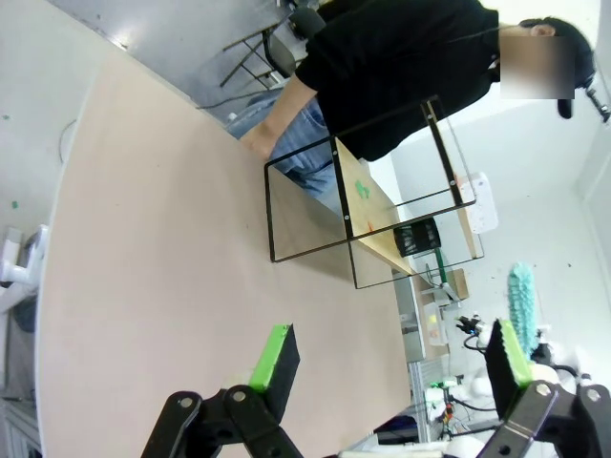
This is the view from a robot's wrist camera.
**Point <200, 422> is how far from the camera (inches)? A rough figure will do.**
4 inches

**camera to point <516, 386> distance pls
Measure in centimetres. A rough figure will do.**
9 centimetres

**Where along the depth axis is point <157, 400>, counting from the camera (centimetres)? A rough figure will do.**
42 centimetres

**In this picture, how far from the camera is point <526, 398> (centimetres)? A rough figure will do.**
8 centimetres

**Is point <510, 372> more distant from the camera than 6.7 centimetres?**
yes

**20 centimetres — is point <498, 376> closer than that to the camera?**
yes

